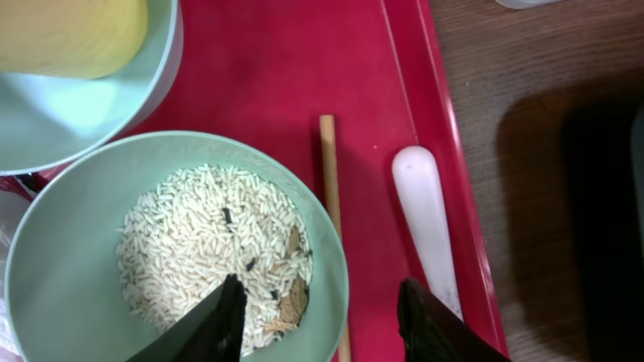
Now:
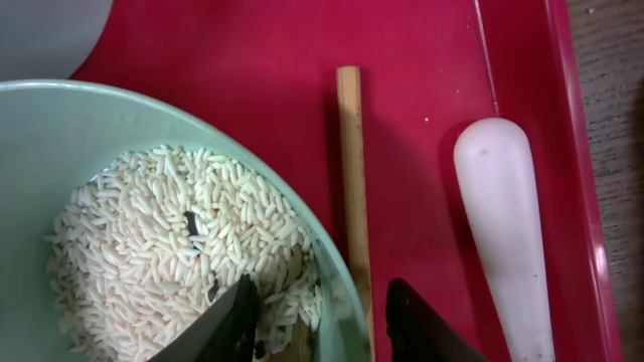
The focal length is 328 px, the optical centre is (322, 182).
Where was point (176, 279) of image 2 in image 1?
[217, 253]
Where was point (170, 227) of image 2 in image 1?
[211, 219]
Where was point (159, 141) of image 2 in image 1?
[203, 161]
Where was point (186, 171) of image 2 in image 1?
[221, 181]
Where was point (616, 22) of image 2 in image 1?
[481, 90]
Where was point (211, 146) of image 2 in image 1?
[239, 164]
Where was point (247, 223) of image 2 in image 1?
[264, 214]
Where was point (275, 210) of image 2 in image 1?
[282, 205]
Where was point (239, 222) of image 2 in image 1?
[259, 214]
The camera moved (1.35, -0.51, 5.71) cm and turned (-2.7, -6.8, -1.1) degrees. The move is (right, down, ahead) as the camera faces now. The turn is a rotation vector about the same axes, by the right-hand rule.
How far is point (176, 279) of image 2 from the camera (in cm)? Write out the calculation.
Match in image 1: (217, 253)
Lens distortion: small
Corrected for the turn = (217, 253) rotated by (2.7, 6.8, 1.1) degrees = (258, 234)
Shift in x = 258 - 176 = 82 px
Pixels from centre = 258 - 322 = -64 px
Depth = (focal length * move right - pixels from centre * move ahead) / shift = (328 * 1.35 - (-64) * 5.71) / 82 = (442.8 - (-365.44)) / 82 = 808.24 / 82 = 9.9 cm
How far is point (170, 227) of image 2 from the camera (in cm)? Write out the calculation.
Match in image 1: (211, 219)
Lens distortion: small
Corrected for the turn = (211, 219) rotated by (2.7, 6.8, 1.1) degrees = (253, 201)
Shift in x = 253 - 170 = 83 px
Pixels from centre = 253 - 322 = -69 px
Depth = (focal length * move right - pixels from centre * move ahead) / shift = (328 * 1.35 - (-69) * 5.71) / 83 = (442.8 - (-393.99)) / 83 = 836.79 / 83 = 10.1 cm
